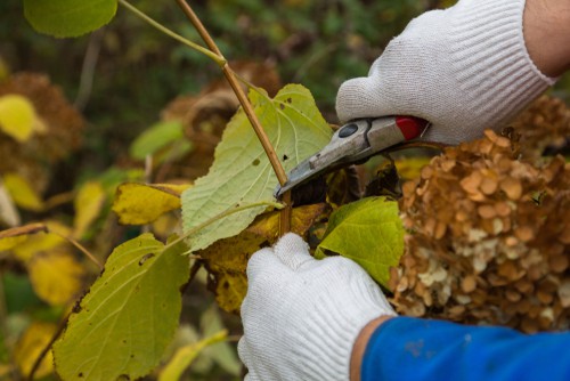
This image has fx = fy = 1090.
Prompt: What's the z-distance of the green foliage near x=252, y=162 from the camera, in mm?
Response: Around 795 millimetres

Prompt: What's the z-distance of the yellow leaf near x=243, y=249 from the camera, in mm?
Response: Around 769 millimetres

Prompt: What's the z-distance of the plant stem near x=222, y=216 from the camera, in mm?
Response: Around 738 millimetres

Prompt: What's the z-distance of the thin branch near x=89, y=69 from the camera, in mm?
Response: Around 1974 millimetres

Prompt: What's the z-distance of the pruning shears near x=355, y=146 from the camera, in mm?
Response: Around 742 millimetres

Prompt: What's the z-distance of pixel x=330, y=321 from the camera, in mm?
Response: Around 655 millimetres

